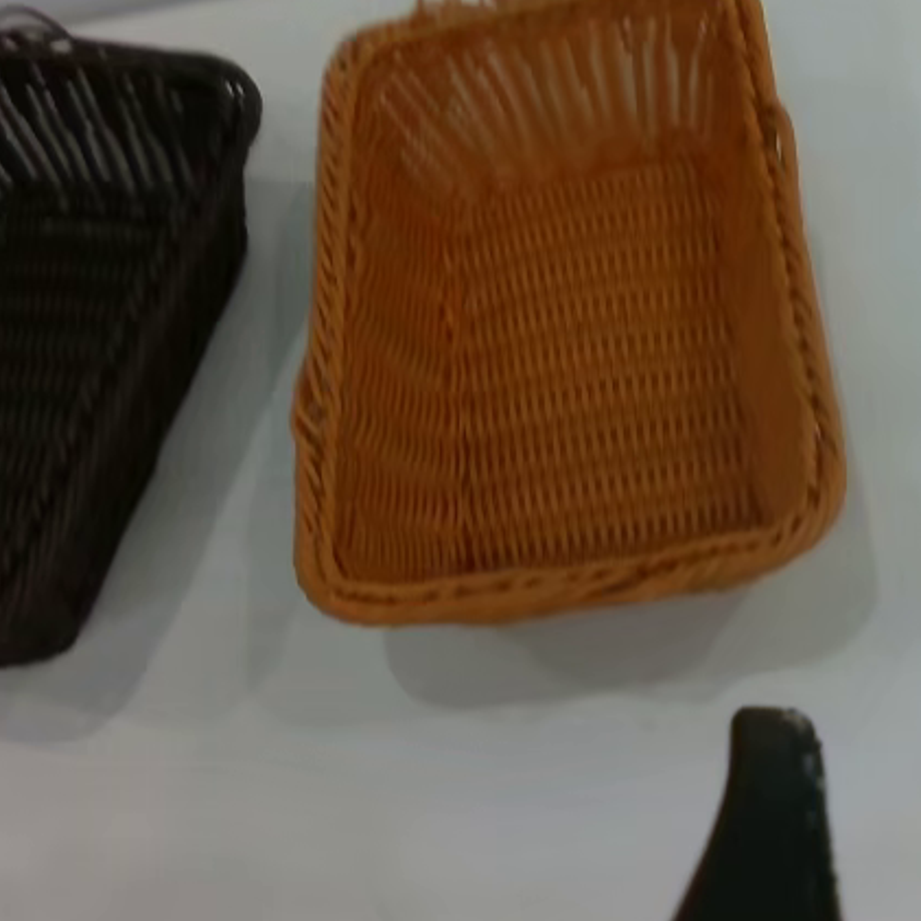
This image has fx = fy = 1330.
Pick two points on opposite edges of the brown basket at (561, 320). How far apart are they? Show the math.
Physical size: about 19.4 cm
Edges: (312, 313), (810, 272)
Apparent size = sqrt((810 - 312)^2 + (313 - 272)^2) = 500 px
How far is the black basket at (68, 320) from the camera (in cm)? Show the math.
Physical size: about 26.3 cm
Edges: (99, 42), (99, 593)
Apparent size = 593 - 42 = 551 px
Depth = focal length * physical size / apparent size = 1330 * 26.3 / 551 = 63.5 cm
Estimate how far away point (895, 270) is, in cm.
57.5
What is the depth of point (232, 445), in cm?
59.5
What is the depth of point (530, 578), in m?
0.44
